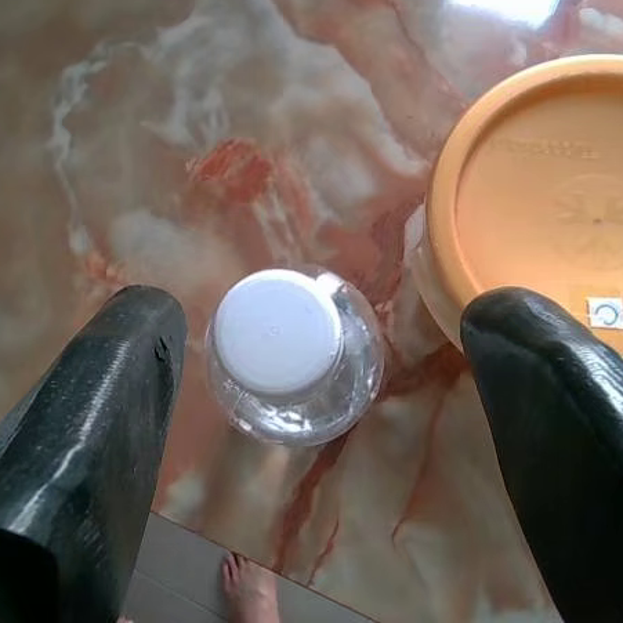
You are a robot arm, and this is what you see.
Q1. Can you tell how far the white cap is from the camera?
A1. approx. 11.5 centimeters

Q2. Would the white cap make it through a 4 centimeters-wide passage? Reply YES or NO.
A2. YES

